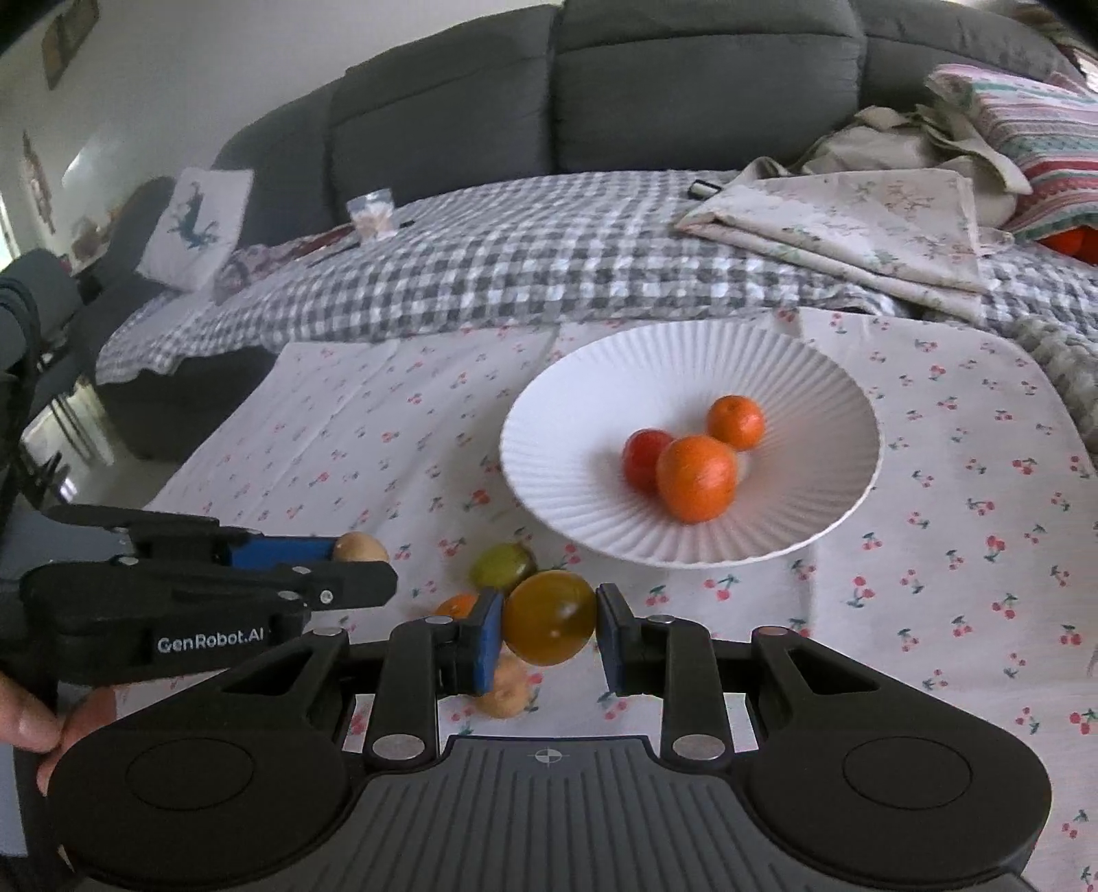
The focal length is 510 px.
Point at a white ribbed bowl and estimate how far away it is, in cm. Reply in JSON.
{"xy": [584, 412], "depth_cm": 32.4}
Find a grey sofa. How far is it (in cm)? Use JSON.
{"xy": [618, 83], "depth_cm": 72.3}
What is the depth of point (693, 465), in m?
0.232
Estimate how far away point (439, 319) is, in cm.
50.7
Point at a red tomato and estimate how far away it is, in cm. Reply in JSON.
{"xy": [642, 457], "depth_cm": 27.0}
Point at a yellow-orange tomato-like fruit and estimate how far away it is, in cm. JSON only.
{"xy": [550, 616], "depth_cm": 12.5}
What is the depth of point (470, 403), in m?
0.402
